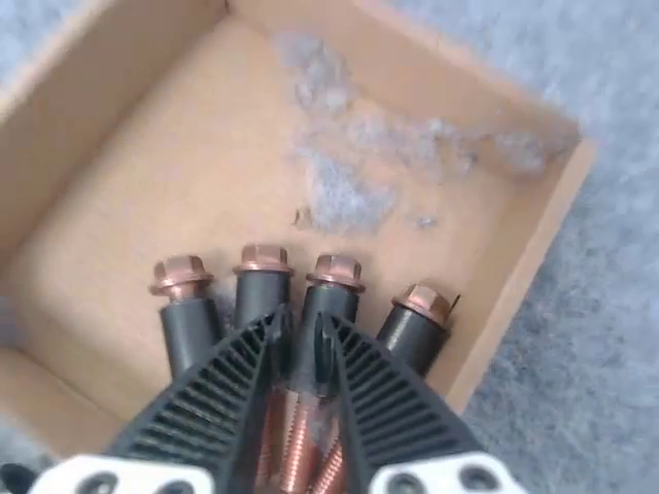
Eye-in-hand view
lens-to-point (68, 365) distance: 0.179 m
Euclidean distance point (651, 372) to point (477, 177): 0.103 m
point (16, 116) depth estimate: 0.161 m
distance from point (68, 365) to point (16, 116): 0.092 m
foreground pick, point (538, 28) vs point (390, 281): point (390, 281)
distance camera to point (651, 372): 0.184 m
